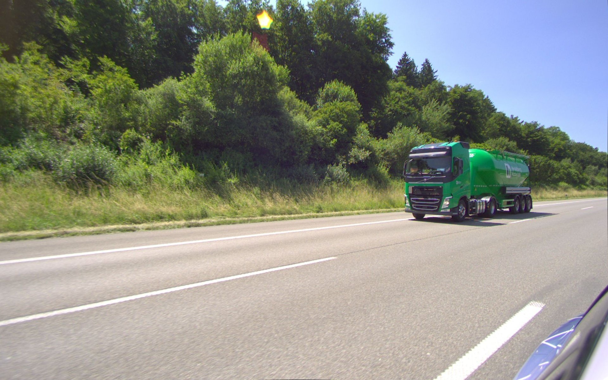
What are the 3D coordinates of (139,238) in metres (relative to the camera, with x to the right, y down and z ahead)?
(-4.73, 1.47, 9.27)

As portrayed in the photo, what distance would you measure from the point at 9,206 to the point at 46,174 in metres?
2.47

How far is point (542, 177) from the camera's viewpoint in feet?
240

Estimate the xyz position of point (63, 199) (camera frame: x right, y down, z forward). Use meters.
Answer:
(-9.71, 0.53, 12.89)

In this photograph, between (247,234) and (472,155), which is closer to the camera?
(247,234)

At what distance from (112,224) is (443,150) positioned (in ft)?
47.4

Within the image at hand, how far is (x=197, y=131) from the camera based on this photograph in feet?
67.6

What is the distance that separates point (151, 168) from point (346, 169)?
1484 centimetres

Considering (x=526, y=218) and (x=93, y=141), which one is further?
(x=93, y=141)

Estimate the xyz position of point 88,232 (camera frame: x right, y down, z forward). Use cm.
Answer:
(-685, 143, 1020)

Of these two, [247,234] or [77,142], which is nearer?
[247,234]

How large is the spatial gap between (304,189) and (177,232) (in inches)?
500

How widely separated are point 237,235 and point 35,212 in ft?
26.8

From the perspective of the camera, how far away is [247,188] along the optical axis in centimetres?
1978

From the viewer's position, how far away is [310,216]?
53.4 feet

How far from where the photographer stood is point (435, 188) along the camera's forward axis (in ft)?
48.3

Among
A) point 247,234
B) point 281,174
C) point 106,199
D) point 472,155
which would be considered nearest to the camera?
point 247,234

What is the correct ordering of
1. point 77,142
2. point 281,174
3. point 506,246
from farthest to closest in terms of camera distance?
1. point 281,174
2. point 77,142
3. point 506,246

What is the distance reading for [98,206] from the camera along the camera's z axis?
13046mm

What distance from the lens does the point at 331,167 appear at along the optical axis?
26084mm

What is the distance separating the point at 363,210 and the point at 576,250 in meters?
12.1

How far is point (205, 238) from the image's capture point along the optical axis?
30.2 ft

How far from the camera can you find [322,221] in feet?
46.3
